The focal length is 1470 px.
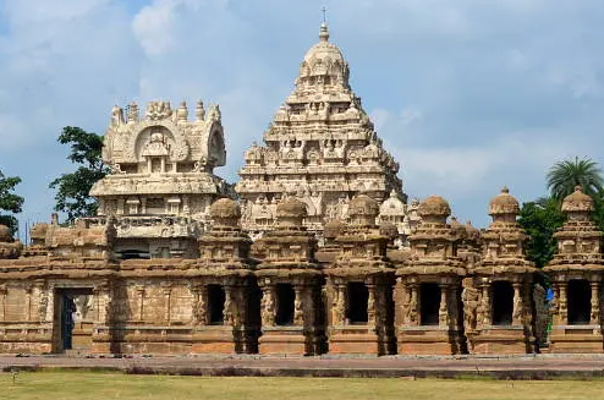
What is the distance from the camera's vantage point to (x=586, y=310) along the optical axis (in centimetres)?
5828

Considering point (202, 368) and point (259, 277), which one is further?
point (259, 277)

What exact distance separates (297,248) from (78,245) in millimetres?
9389

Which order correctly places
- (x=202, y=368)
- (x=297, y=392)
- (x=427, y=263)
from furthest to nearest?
(x=427, y=263) > (x=202, y=368) > (x=297, y=392)

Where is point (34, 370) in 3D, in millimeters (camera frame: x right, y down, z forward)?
(-8511, 5420, 46734)

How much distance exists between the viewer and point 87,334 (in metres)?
63.6

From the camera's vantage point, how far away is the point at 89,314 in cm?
6524

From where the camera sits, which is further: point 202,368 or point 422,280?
point 422,280

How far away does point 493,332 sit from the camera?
187ft

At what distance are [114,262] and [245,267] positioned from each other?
222 inches

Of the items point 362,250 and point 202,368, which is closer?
point 202,368

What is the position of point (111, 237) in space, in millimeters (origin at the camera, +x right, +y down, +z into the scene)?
(-8087, 1617, 62463)

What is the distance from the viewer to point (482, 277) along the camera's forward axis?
57.8 metres

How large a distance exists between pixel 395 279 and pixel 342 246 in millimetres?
2927

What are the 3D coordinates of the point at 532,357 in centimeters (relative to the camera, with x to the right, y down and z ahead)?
(822, 563, 5311)

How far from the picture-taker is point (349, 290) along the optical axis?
59.1 m

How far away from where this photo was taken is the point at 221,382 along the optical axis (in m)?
41.5

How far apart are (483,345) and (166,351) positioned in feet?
42.1

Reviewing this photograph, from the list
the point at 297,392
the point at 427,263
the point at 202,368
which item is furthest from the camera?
the point at 427,263

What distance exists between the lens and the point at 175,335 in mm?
60328

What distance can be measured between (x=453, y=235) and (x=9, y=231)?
947 inches

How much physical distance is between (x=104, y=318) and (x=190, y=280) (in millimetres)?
3847

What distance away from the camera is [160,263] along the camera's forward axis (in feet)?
200
